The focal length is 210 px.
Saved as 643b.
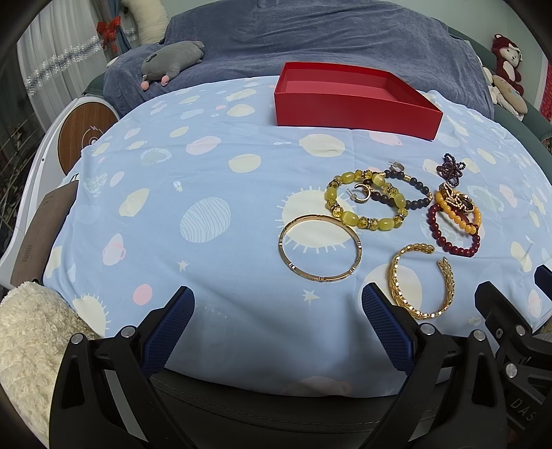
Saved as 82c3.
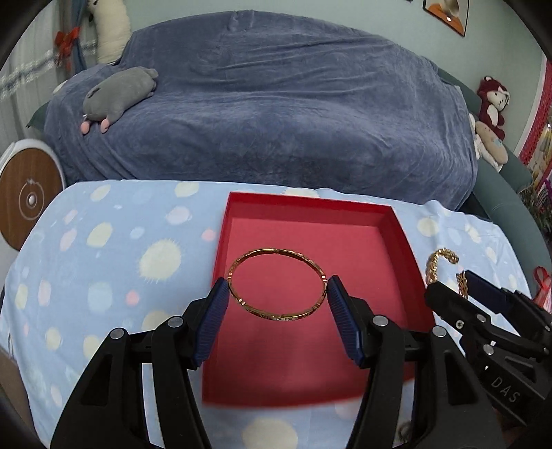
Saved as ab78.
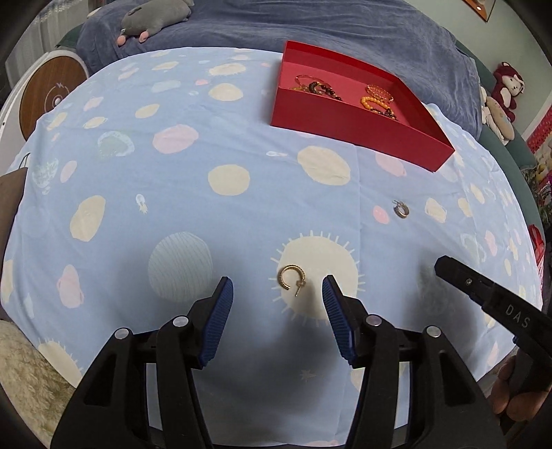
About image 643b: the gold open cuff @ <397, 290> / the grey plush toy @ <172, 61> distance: 129.3 centimetres.
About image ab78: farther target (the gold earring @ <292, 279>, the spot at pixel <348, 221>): The spot at pixel <348, 221>.
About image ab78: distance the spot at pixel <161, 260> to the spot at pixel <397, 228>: 19.9 centimetres.
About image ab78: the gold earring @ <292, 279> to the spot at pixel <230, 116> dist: 18.4 centimetres.
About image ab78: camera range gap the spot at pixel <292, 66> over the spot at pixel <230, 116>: 10.1 centimetres.
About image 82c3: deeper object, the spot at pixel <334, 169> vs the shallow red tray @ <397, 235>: The spot at pixel <334, 169>.
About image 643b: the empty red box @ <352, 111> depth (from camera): 23.3 centimetres.
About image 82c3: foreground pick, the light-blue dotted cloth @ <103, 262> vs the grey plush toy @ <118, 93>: The light-blue dotted cloth.
